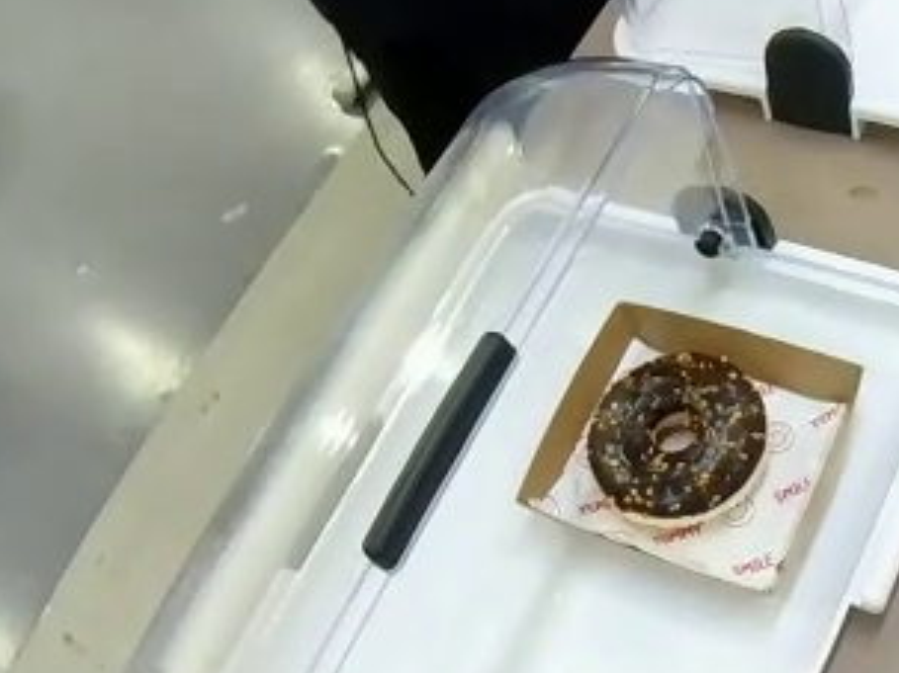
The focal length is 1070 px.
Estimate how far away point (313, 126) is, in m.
2.16
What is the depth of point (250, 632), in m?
0.39
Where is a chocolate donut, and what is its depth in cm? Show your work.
Location: (680, 428)
Endpoints: (596, 478), (758, 397)
Apparent size = sqrt((758 - 596)^2 + (478 - 397)^2) = 181 px
Physical size: about 9.1 cm
Depth = focal length * physical size / apparent size = 1070 * 9.1 / 181 = 53.8 cm
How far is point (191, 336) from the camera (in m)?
1.99
